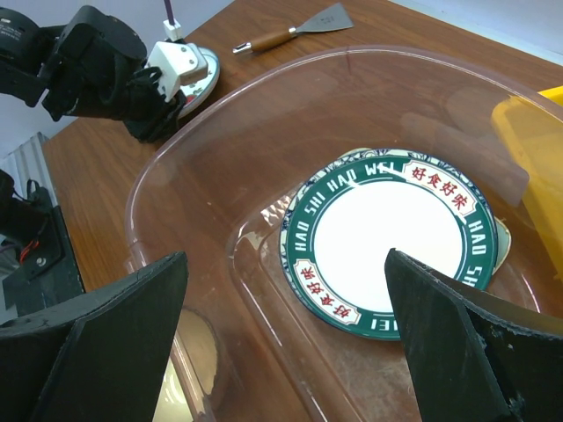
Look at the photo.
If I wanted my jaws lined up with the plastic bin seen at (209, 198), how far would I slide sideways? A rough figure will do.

left by 10 centimetres

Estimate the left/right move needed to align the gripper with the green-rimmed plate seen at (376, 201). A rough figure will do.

right by 10 centimetres

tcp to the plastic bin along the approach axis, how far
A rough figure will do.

roughly 21 centimetres

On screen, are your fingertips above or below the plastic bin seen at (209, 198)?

below

